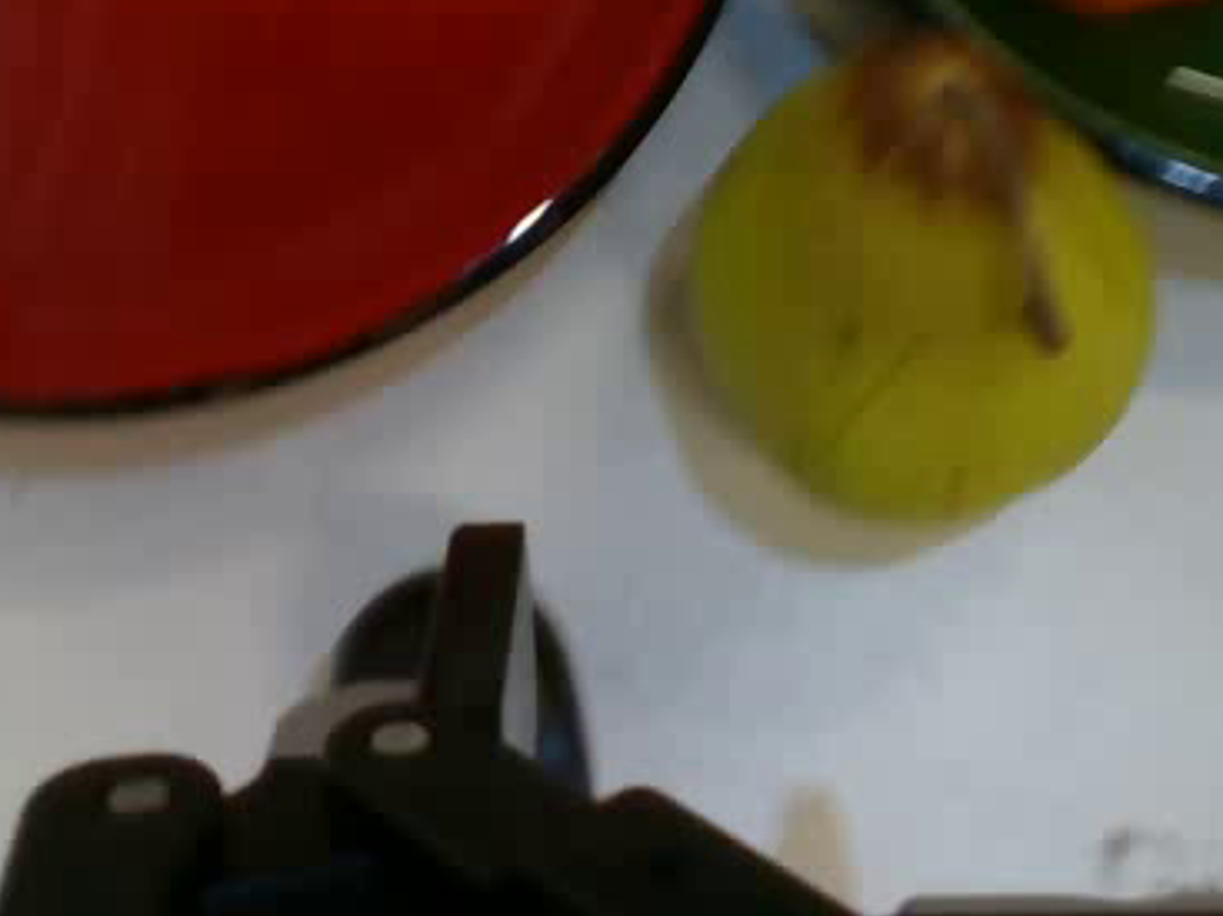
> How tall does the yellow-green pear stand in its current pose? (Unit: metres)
0.092
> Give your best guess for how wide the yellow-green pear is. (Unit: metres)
0.074
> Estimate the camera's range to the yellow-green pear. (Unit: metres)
0.302
